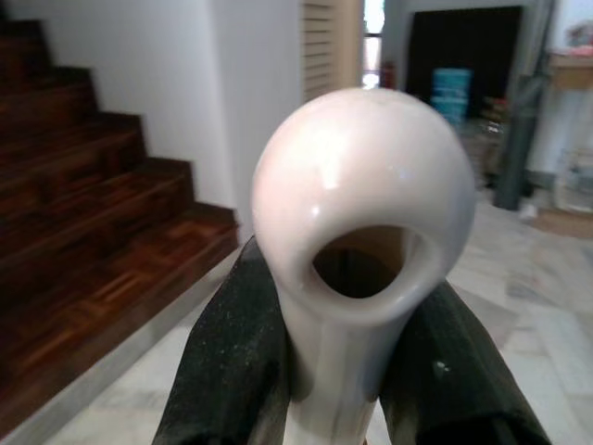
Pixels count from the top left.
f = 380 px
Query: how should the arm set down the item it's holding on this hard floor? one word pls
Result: Gently
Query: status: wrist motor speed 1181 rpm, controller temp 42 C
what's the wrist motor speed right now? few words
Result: 1181 rpm
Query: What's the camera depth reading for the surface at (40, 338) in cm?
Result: 86.0 cm.
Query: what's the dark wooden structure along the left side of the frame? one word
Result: Stairs
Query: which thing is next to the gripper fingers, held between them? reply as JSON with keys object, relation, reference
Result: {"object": "glossy white piece with a round head and a hole", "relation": "between", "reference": "gripper fingers"}
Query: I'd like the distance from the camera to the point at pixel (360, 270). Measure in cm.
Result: 6.0 cm.
